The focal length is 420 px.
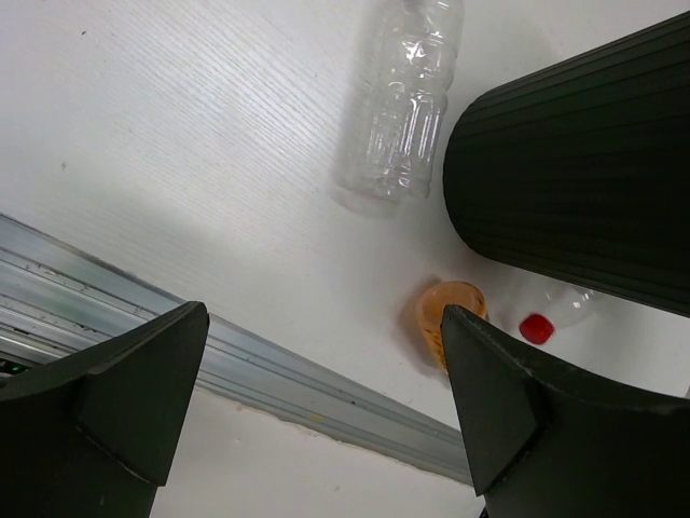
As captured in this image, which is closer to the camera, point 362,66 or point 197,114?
point 197,114

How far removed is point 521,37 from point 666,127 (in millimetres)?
261

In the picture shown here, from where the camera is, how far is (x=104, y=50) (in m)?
0.282

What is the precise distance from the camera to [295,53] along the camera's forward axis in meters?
0.336

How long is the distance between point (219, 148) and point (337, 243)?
12.6 centimetres

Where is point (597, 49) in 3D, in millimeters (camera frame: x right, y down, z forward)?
(186, -153, 299)

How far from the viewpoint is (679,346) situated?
0.647m

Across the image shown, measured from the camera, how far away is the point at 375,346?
0.409 meters

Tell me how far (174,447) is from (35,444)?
6.1 cm

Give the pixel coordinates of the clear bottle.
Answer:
(404, 97)

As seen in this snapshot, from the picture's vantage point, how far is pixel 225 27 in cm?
31.2

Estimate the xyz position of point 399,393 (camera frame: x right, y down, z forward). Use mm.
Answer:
(64, 133, 431)

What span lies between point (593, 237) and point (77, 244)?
348 mm

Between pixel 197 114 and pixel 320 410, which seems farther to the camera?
pixel 320 410

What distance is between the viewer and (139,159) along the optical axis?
11.85 inches

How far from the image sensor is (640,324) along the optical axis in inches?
23.36

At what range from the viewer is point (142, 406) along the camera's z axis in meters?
0.102

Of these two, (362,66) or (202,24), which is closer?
(202,24)
